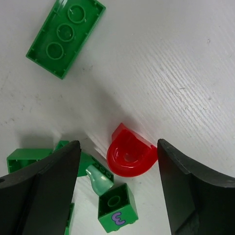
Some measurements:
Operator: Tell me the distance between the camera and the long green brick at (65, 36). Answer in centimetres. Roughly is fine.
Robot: The long green brick at (65, 36) sits about 15 centimeters away.
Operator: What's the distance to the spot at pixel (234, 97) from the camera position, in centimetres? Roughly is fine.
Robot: About 18 centimeters.
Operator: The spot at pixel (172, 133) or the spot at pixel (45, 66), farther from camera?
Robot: That's the spot at pixel (172, 133).
